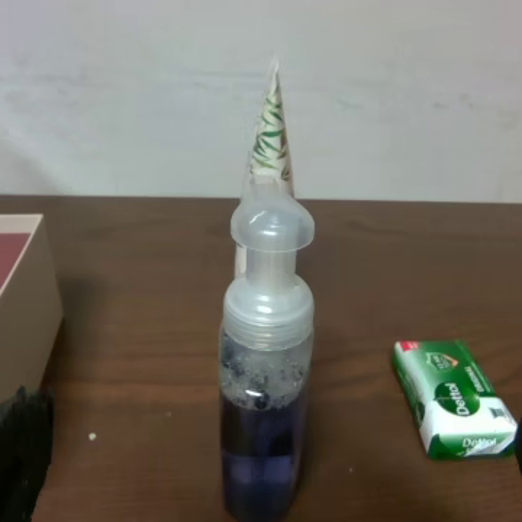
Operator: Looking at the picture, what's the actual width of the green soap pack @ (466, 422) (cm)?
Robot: 5.5 cm
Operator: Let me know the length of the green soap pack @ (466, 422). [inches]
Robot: 3.3 in
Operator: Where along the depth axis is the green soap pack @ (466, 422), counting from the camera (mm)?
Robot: 281 mm
